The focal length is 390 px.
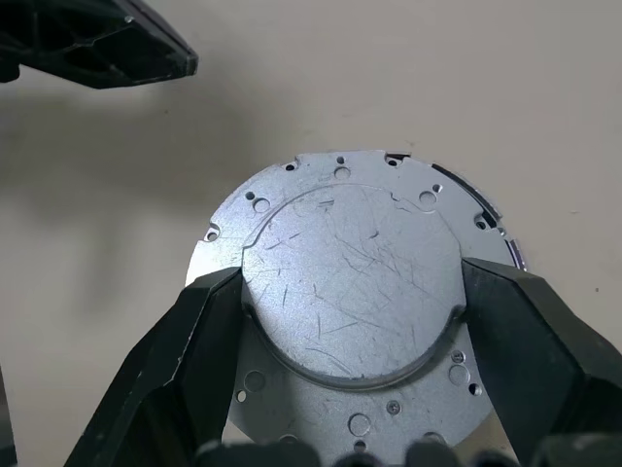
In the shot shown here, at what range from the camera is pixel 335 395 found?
8.8 centimetres

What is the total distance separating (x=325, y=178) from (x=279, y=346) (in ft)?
0.153

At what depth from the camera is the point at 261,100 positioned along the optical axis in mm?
181

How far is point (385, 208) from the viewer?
4.03 inches

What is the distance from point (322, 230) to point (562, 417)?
0.063 metres

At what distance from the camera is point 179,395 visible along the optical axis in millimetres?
61

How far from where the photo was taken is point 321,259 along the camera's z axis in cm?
9.8

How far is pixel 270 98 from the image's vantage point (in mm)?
181

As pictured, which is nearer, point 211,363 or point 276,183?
point 211,363

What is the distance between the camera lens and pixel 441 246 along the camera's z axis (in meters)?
0.099

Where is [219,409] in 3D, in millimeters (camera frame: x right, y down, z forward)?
(-18, 36, 78)

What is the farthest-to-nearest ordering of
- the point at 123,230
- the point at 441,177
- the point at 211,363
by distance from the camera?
the point at 123,230, the point at 441,177, the point at 211,363

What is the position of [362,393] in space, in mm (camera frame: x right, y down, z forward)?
(13, 37, 88)

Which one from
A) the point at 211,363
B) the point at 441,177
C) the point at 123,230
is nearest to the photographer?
the point at 211,363

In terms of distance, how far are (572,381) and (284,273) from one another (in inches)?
2.46

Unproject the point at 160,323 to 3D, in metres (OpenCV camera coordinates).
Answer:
(-0.026, 0.017, 0.069)

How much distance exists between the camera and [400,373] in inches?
3.47

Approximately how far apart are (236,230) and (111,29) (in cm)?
5.8

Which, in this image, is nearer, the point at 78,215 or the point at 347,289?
the point at 347,289

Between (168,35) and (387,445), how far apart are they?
0.370 feet

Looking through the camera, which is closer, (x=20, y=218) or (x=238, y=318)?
(x=238, y=318)

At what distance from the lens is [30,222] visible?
0.545ft

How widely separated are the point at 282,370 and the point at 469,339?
0.151 feet
